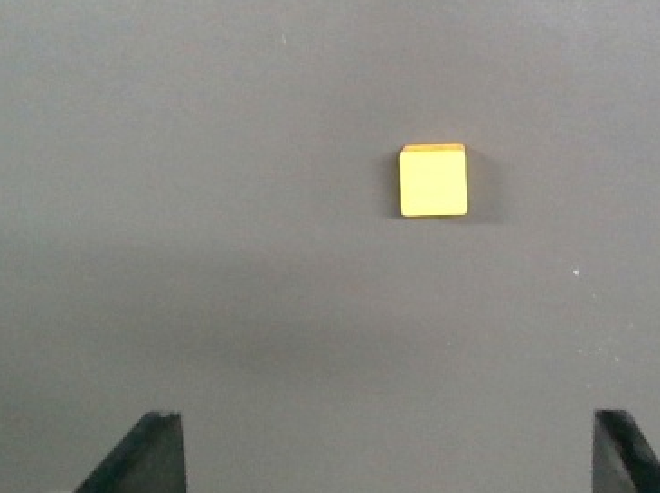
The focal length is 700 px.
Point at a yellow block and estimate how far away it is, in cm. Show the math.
Location: (434, 172)
Edge pixels: (431, 146), (434, 216)
Size in the image = √((434 - 431)² + (216 - 146)²) = 70 px
Physical size ≈ 5.4 cm
Distance = focal length · physical size / size in the image = 700 · 5.4 / 70 = 54.0 cm
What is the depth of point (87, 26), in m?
0.583
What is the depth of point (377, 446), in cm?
62.8
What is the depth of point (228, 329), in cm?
61.7
